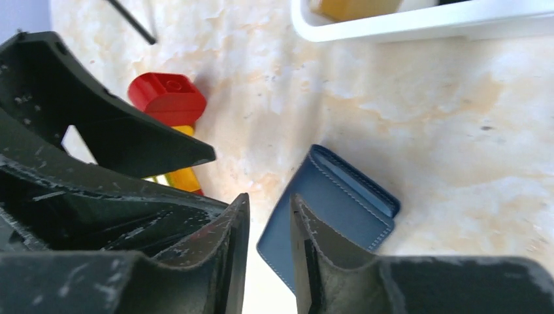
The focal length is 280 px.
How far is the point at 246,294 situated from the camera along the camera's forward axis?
29.3 cm

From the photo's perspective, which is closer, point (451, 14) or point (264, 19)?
point (451, 14)

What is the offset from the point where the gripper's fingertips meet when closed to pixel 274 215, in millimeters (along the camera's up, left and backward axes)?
(-25, -2, -78)

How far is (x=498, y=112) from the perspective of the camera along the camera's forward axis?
14.2 cm

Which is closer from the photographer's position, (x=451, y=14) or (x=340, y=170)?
(x=451, y=14)

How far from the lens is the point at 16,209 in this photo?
0.338 feet

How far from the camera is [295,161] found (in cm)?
22.6

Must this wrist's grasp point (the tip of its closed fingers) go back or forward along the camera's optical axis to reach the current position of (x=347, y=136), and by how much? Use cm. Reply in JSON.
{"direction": "forward", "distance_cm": 4.6}

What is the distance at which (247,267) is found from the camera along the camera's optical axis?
0.284 metres

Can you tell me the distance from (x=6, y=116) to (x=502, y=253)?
23.4cm

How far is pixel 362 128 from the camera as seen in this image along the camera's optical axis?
18.7 cm

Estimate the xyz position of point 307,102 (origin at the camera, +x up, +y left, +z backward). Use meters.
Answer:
(0.042, -0.022, -0.210)

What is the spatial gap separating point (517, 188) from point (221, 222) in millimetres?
148

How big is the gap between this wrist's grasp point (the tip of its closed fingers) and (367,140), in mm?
81

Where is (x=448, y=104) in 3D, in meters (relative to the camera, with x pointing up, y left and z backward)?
(0.030, -0.095, -0.155)

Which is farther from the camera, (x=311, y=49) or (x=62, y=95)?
(x=311, y=49)

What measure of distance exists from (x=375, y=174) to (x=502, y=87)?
81 millimetres

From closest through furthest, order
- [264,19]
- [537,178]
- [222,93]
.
[537,178]
[264,19]
[222,93]

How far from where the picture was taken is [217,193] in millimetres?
294

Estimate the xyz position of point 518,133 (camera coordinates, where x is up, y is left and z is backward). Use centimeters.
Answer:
(1.2, -12.0, -13.8)

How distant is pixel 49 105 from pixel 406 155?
20.7cm

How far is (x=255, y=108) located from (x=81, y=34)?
1.262 ft

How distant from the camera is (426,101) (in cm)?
16.1

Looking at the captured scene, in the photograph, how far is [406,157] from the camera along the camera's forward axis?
6.81 inches

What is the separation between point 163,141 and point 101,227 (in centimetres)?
7.2

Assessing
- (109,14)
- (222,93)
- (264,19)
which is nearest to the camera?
(264,19)

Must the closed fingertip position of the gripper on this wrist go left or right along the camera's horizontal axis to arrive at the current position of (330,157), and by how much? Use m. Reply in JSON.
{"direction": "right", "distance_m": 0.040}
